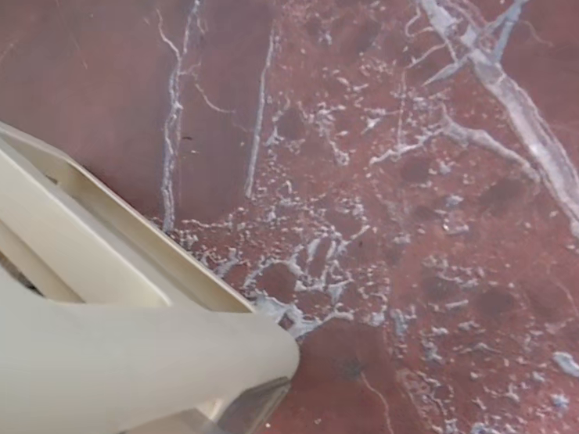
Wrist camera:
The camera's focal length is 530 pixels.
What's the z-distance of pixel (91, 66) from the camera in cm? 27.1 centimeters
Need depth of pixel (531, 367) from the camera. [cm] 20.4 centimeters
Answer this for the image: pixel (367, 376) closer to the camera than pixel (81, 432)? no
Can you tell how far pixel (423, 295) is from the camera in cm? 21.6 centimeters
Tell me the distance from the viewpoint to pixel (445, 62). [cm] 22.9 centimeters
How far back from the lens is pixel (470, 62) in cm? 22.7 centimeters
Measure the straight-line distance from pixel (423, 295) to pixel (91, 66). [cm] 19.1 centimeters
